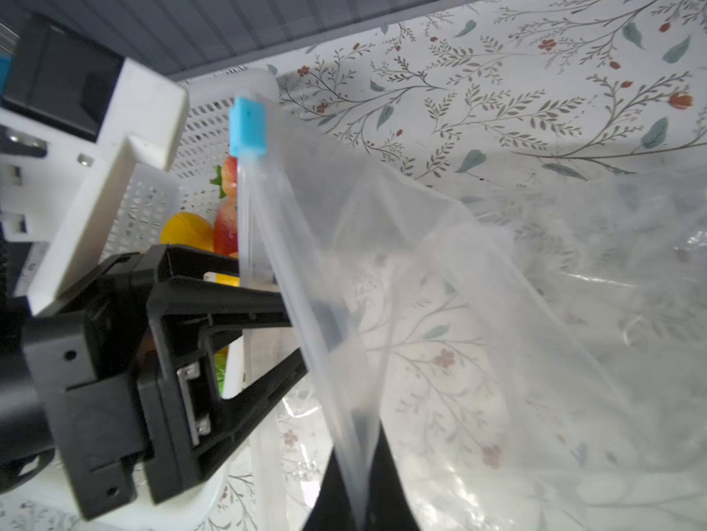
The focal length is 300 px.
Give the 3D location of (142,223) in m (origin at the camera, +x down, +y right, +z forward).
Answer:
(-0.052, -0.273, 0.395)

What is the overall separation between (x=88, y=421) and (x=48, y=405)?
0.011 m

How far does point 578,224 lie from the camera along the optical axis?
9.78 inches

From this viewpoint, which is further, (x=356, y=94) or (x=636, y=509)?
(x=356, y=94)

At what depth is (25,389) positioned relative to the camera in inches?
4.05

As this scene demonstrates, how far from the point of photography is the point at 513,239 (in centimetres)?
26.3

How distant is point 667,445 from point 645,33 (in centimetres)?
33.3

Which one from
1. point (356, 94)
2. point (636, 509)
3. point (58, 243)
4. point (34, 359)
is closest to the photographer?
point (34, 359)

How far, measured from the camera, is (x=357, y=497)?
2.52 inches

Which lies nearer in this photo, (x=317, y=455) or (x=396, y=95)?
(x=317, y=455)

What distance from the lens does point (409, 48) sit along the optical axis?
14.25 inches

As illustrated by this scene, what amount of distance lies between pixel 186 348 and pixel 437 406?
0.214 metres

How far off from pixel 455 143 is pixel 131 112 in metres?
0.283

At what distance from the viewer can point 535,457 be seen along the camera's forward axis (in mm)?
220

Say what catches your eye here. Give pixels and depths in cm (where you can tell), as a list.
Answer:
- light-blue slider (248, 126)
- zipper (245, 207)
- red strawberry (229, 175)
- yellow fruit (188, 230): 33.4 cm

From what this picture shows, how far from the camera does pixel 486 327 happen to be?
25.4 centimetres

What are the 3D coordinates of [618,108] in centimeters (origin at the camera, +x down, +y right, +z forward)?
(-13.4, 24.2, 26.0)

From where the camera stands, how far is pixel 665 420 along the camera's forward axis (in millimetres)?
200
